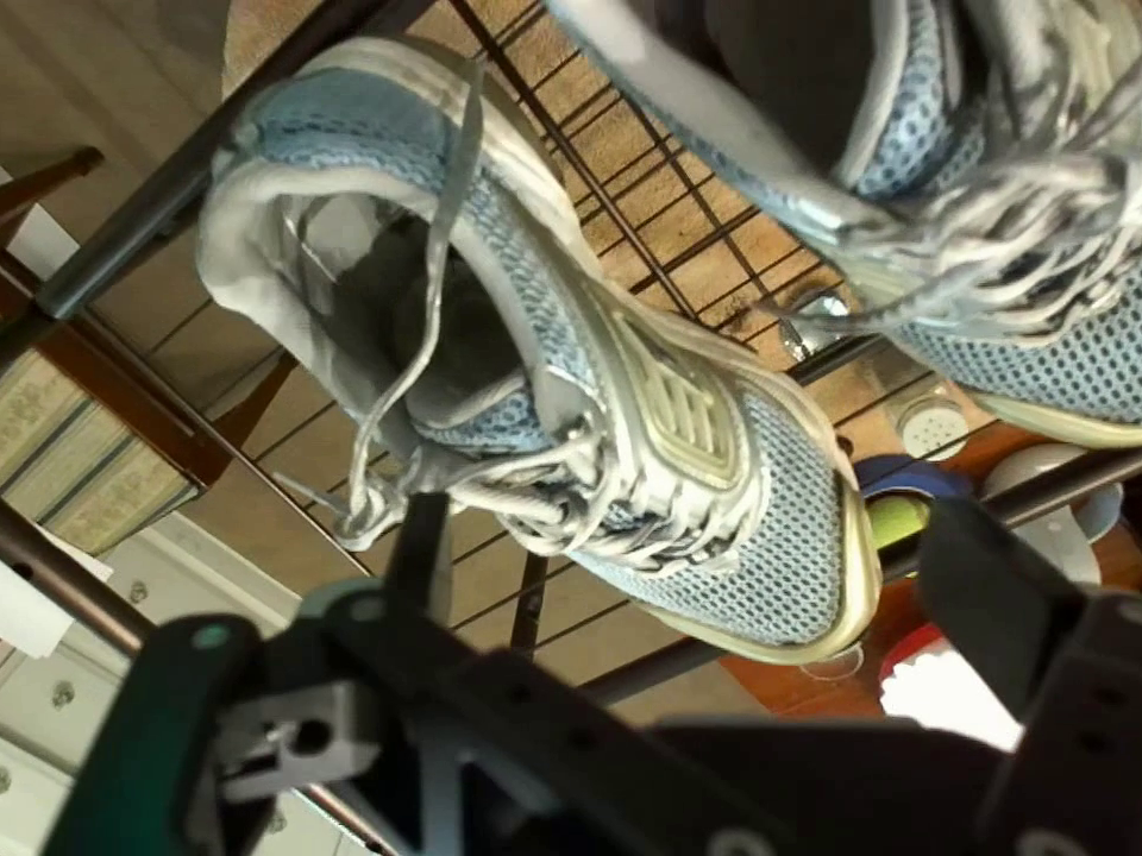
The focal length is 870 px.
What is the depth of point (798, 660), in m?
0.297
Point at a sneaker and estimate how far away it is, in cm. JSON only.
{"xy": [593, 420], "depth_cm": 20.9}
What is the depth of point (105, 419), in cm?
124.6
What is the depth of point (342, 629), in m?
0.111
